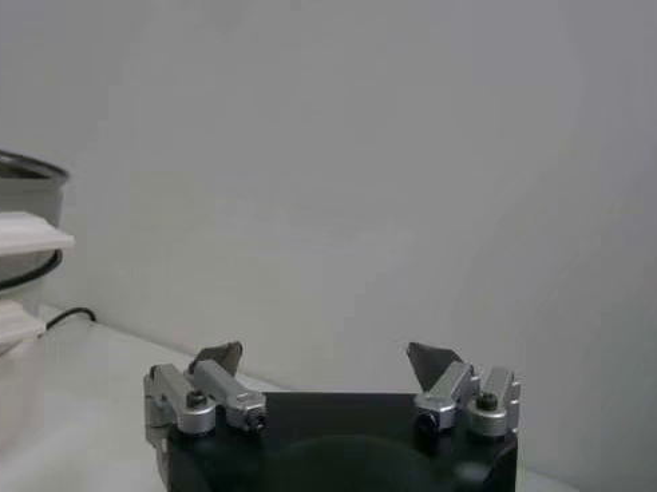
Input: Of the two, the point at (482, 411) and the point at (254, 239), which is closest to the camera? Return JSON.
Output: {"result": "point at (482, 411)"}
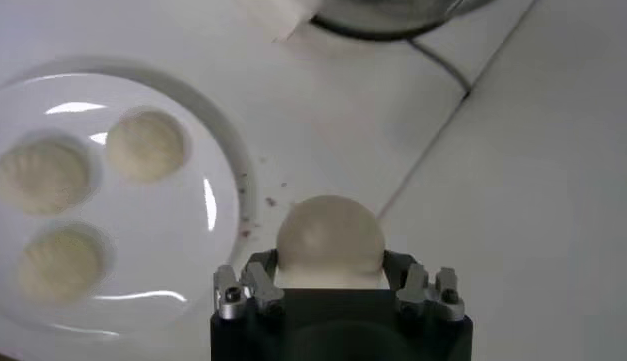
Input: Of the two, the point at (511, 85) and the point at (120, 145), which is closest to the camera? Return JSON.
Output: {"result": "point at (120, 145)"}
